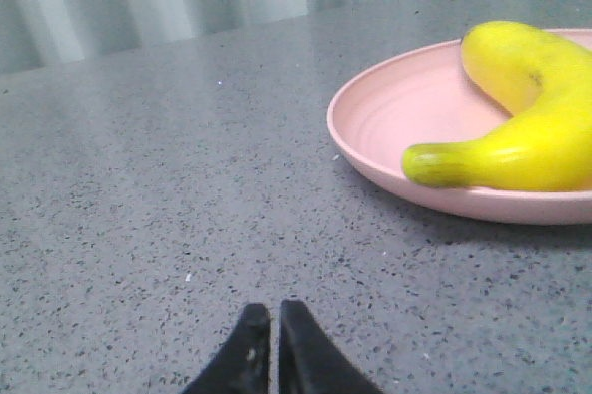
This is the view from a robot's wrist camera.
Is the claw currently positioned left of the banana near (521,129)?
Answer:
Yes.
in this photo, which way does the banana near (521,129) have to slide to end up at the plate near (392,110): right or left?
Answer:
Left.
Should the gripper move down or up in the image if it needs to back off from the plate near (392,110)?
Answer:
Down.
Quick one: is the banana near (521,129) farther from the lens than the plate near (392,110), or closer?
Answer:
Closer.
